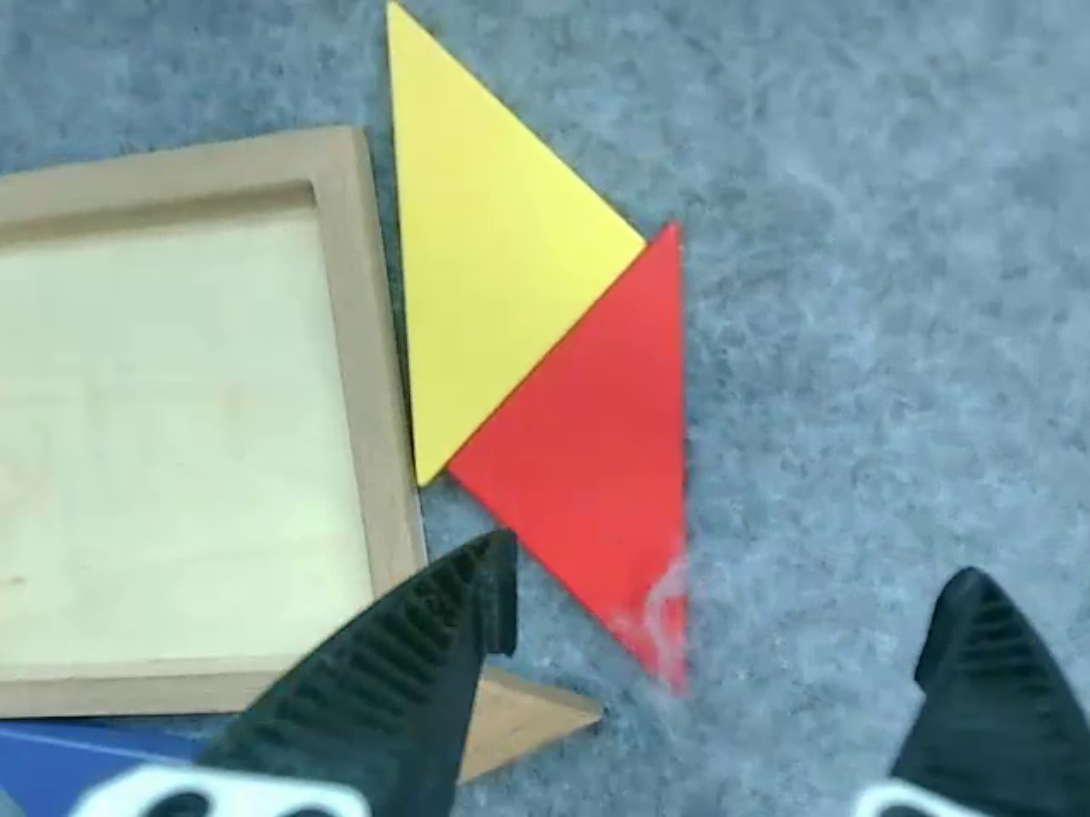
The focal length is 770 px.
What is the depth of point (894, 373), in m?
0.155
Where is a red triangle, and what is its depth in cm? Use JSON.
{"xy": [576, 463], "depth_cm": 15.9}
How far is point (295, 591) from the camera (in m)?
0.173
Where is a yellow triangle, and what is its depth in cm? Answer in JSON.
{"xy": [513, 245], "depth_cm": 15.5}
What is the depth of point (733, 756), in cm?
16.8
